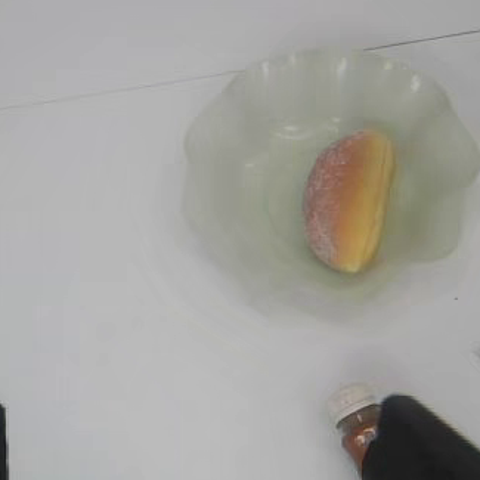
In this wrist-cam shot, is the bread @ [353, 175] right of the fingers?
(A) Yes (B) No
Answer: A
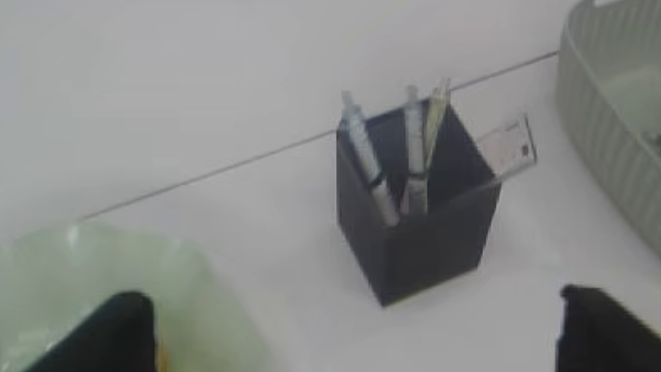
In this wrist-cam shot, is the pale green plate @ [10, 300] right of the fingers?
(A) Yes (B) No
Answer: B
